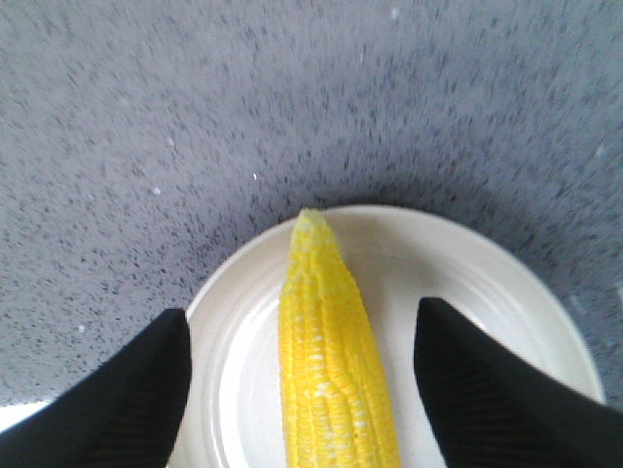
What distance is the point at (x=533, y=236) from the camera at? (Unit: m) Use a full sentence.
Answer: Along the camera's viewing axis, the point at (x=533, y=236) is 0.233 metres out.
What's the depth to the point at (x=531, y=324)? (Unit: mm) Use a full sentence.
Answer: Seen from the camera, the point at (x=531, y=324) lies at a depth of 213 millimetres.
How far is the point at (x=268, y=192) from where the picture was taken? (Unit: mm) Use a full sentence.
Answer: In camera coordinates, the point at (x=268, y=192) has a depth of 258 millimetres.
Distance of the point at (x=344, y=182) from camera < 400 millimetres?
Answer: yes
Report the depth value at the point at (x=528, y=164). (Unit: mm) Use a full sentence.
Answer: The point at (x=528, y=164) appears at a camera distance of 236 millimetres.
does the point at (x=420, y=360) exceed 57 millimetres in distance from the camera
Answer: yes
